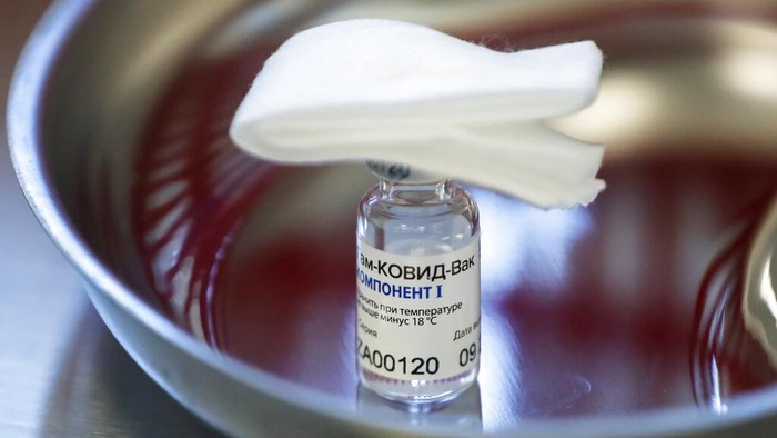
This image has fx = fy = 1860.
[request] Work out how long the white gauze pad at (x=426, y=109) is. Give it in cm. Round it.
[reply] About 4 centimetres.
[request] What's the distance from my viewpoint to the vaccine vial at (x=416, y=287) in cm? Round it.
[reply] About 24 centimetres.
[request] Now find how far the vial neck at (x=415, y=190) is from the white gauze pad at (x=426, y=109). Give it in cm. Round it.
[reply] I'd say 3 centimetres.
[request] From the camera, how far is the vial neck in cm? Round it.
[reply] It's 25 centimetres away.
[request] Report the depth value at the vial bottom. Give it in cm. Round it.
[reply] That's 25 centimetres.
